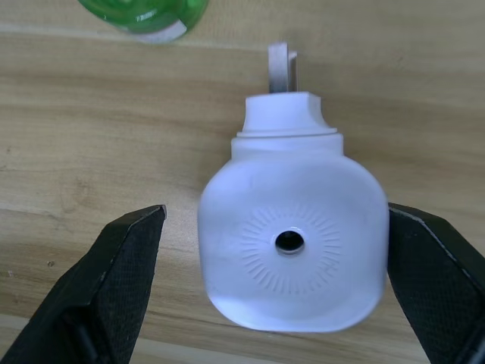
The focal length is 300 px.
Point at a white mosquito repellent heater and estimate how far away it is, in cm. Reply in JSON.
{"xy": [293, 215], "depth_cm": 8.0}
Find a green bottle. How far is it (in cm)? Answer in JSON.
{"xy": [154, 20], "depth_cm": 9.1}
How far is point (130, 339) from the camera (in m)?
0.07
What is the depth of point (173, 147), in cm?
12.0
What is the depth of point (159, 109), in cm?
11.7
